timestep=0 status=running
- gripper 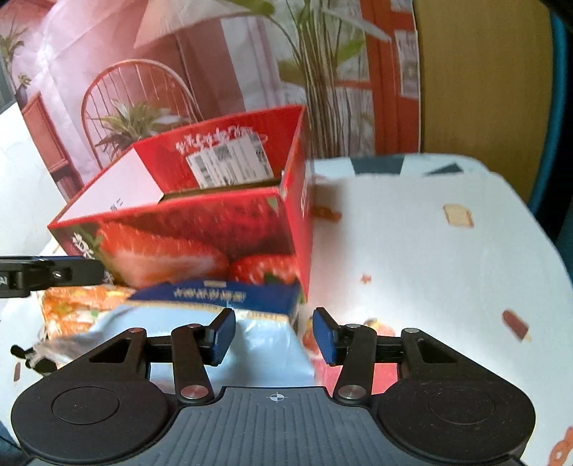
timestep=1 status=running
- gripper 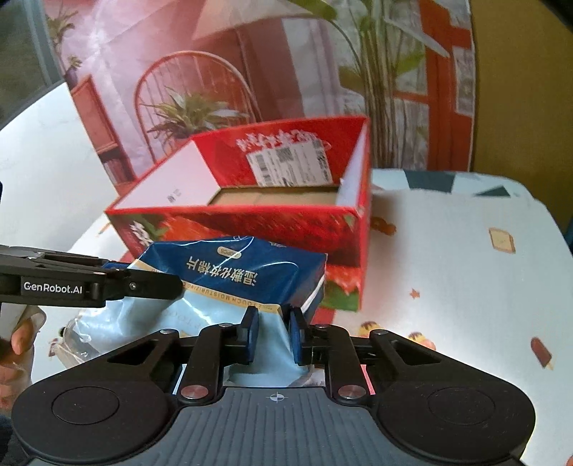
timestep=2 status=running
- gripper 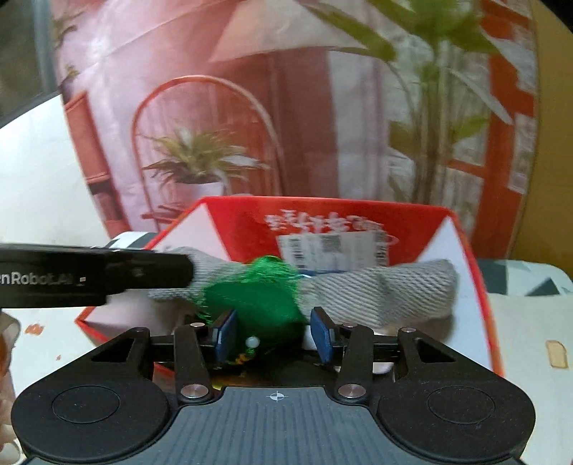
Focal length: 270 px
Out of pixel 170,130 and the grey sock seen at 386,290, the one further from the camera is pixel 170,130.
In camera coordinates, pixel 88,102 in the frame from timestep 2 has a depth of 56 centimetres.
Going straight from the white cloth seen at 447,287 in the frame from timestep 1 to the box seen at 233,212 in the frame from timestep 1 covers 24 centimetres.
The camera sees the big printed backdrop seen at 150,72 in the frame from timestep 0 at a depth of 49 centimetres.
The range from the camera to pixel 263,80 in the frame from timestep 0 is 50 centimetres.
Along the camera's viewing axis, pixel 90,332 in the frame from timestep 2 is 17 centimetres out.
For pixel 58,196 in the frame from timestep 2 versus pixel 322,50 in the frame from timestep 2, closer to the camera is pixel 322,50 in the frame from timestep 2.
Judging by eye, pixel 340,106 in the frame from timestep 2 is 41 centimetres from the camera.
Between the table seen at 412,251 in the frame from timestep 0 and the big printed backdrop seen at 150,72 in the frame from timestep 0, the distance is 67 centimetres.
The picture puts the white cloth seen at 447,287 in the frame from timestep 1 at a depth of 26 centimetres.
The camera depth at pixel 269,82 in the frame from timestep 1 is 53 centimetres.
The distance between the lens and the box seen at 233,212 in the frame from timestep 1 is 22 centimetres.
